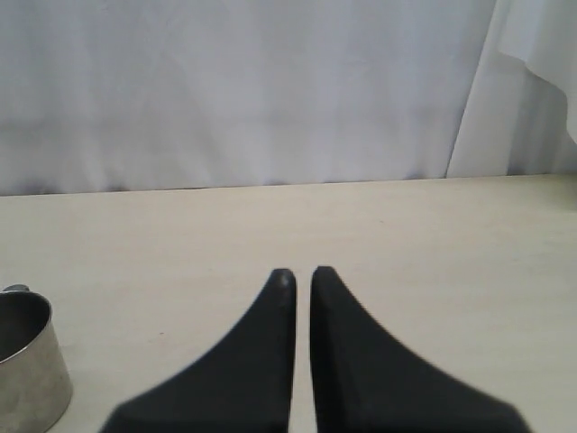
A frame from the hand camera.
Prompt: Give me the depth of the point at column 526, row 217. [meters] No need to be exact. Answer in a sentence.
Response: Relative to the camera, the point at column 526, row 217 sits at a depth of 0.62 m.

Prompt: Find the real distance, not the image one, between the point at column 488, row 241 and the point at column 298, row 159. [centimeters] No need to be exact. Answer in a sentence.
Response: The Euclidean distance from the point at column 488, row 241 to the point at column 298, row 159 measures 30 cm.

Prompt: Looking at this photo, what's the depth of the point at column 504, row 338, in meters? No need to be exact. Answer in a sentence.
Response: The camera sees the point at column 504, row 338 at a depth of 0.41 m.

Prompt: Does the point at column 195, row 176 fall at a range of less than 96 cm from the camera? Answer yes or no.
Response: yes

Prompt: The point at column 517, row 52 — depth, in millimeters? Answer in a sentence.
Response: In this image, the depth of the point at column 517, row 52 is roughly 649 mm.

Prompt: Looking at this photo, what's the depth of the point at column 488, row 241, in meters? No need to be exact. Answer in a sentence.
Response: Measured from the camera, the point at column 488, row 241 is 0.56 m away.

